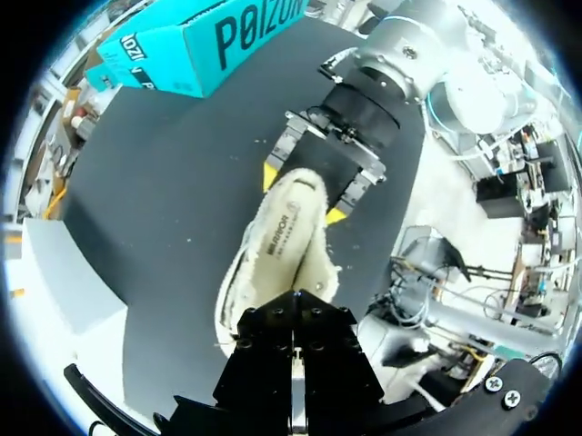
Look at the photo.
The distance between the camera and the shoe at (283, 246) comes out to 231mm.
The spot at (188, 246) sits 231mm from the camera.
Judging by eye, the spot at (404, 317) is 806mm from the camera.
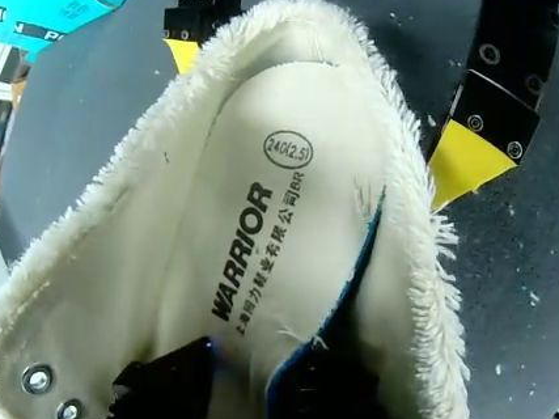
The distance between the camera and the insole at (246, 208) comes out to 86mm.
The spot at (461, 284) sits 85mm from the camera.
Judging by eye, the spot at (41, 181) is 198mm from the camera.
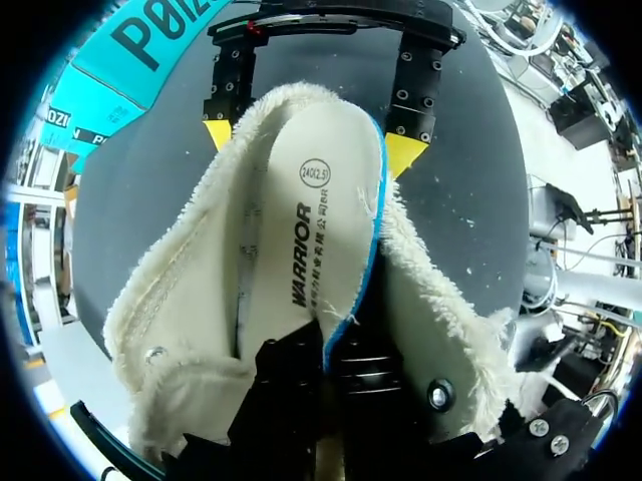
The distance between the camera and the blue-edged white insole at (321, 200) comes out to 82mm.
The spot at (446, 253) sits 121mm from the camera.
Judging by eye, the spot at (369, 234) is 80mm from the camera.
